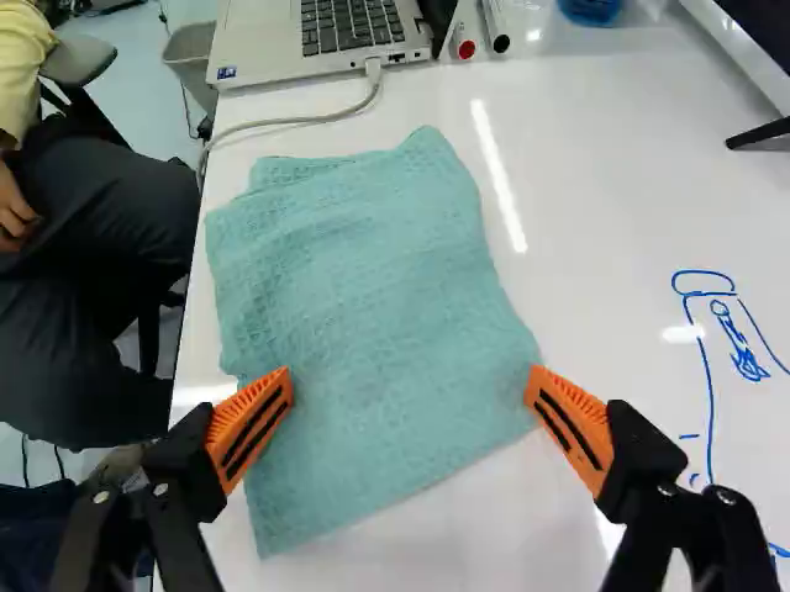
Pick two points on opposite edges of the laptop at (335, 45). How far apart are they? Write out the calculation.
Actual span ≈ 22.6 cm
Endpoints: (212, 45), (430, 45)
Span in pixels = 430 − 212 = 218 px
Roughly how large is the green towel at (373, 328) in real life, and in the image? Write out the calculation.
Actual span ≈ 23.5 cm
Endpoints: (340, 158), (406, 496)
Span in pixels = √((406 − 340)² + (496 − 158)²) = 344 px
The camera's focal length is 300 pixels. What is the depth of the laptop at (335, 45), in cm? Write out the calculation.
Distance = focal length × actual span / span in pixels = 300 × 22.6 / 218 = 31.1 cm
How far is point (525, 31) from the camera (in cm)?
31.2
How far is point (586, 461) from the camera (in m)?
0.121
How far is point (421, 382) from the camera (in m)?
0.170
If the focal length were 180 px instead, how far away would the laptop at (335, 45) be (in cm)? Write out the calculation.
Distance = focal length × actual span / span in pixels = 180 × 22.6 / 218 = 18.7 cm
